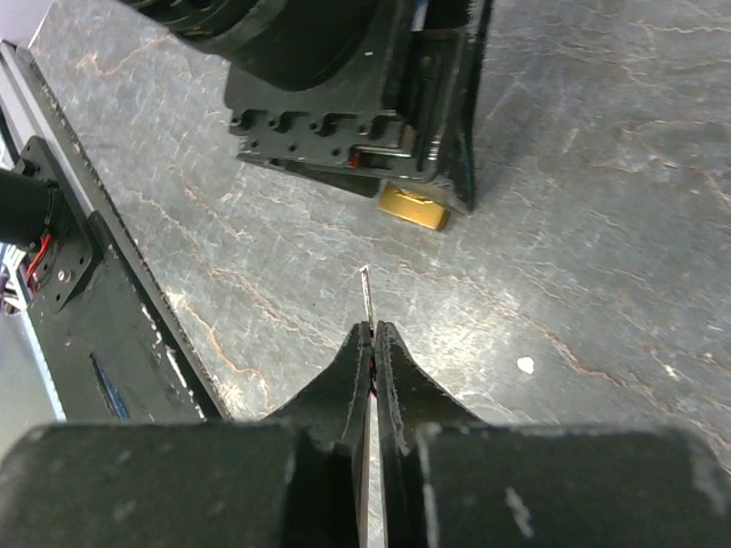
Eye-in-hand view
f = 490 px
- Can you tell how far the spot at (617, 25) is from the camera?
- 21.7 cm
- I'd like to know the distance between the spot at (464, 399) and the spot at (200, 55).
- 32.6 cm
- how far the spot at (67, 392) from the spot at (617, 25)
- 43.6 cm
- Does the camera see the spot at (464, 399) from a shorter distance than the spot at (67, 392)? Yes or no?
- yes
